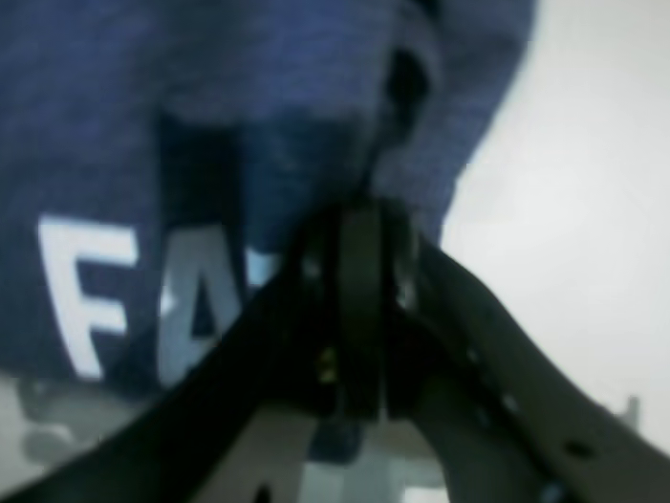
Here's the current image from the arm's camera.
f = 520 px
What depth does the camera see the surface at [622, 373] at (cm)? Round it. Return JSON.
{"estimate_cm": 13}

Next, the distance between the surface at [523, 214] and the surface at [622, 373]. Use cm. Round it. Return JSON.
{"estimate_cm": 5}

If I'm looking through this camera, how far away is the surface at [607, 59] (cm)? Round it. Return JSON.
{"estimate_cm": 11}

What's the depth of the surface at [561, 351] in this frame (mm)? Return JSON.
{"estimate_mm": 129}

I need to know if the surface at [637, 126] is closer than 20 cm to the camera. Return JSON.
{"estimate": true}

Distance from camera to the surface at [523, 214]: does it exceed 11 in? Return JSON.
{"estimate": false}

